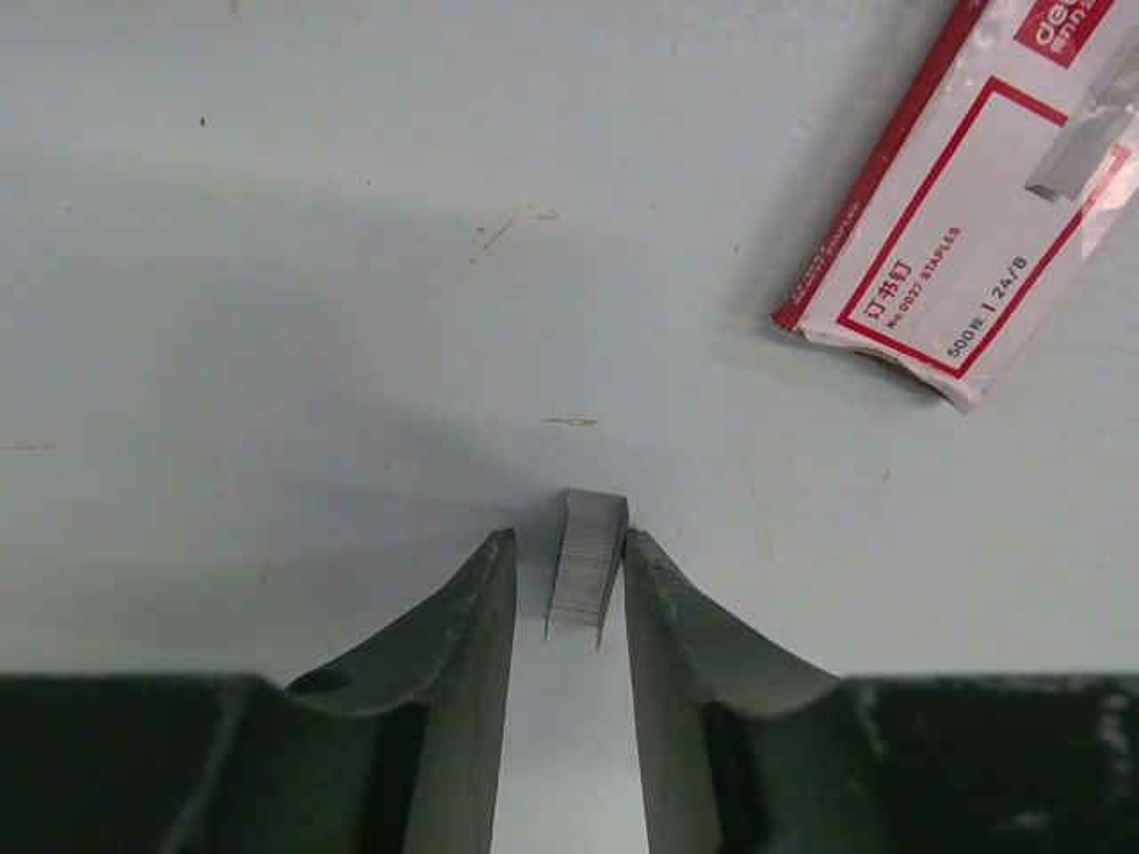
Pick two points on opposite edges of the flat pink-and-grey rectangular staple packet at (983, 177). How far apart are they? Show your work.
True size ≈ 4.0 cm
Edge pixels: (890, 123), (1097, 245)
Apparent size = √((1097 - 890)² + (245 - 123)²) = 240 px
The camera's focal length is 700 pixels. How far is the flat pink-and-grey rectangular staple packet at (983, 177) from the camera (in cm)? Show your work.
Depth = focal length · true size / apparent size = 700 · 4.0 / 240 = 11.7 cm
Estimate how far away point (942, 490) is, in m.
0.15
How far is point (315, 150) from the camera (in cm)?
11.9
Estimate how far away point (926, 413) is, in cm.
13.8
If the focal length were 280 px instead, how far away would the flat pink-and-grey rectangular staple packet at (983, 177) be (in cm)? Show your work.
Depth = focal length · true size / apparent size = 280 · 4.0 / 240 = 4.7 cm
